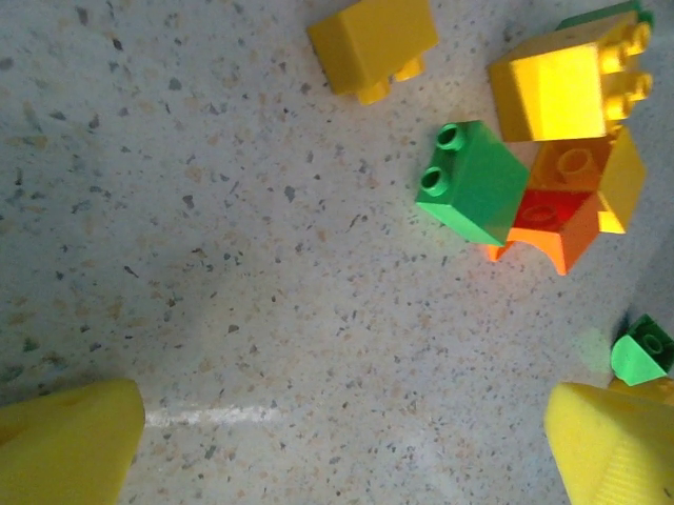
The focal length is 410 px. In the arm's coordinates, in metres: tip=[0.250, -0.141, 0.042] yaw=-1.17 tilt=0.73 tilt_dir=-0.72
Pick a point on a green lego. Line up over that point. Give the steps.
Green lego: pixel (475, 181)
Where the gripper would land: (272, 354)
Offset right in the picture ~ 0.070 m
Offset up in the picture ~ 0.049 m
Picture right, in the arm's axes = (cos(yaw), sin(yaw)) = (cos(-1.17), sin(-1.17)) = (0.390, -0.921)
Picture up, in the arm's axes = (-sin(yaw), cos(yaw)) = (0.921, 0.390)
Move = offset right * picture right + offset up * picture up = 0.070 * (0.390, -0.921) + 0.049 * (0.921, 0.390) = (0.072, -0.045) m
Target = tip + move = (0.250, -0.141) + (0.072, -0.045) = (0.322, -0.186) m
Length of the move = sqrt(0.072**2 + (-0.045)**2) = 0.085 m
Lined up to begin with (within 0.02 m)? 0.085 >= 0.02, so no
